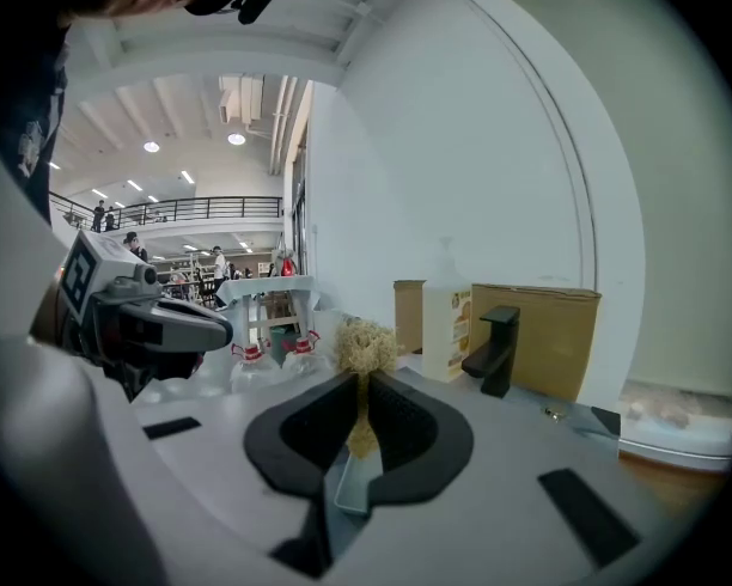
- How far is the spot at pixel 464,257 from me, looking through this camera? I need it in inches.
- Roughly 17.6 in.
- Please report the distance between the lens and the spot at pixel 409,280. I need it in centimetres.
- Looks like 63.1 cm.
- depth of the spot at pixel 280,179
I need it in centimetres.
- 509.4 cm from the camera.
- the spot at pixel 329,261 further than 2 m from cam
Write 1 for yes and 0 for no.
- 0
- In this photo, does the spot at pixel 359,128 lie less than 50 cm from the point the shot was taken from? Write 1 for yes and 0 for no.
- 0
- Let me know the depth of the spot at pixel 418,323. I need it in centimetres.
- The camera is 60.7 cm from the spot at pixel 418,323.
